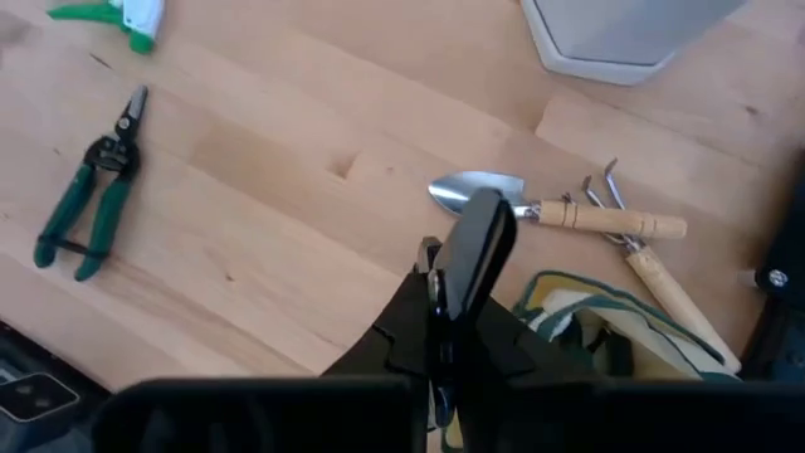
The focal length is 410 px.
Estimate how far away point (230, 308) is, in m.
0.32
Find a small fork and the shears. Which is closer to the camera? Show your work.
Small fork: pixel (642, 252), depth: about 27.5 cm
Shears: pixel (91, 188), depth: about 34.2 cm
Compare the depths: 27.5 < 34.2
Answer: small fork
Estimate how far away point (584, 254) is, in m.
0.29
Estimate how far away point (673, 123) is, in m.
0.30
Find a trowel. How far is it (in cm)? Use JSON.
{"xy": [554, 209], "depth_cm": 28.6}
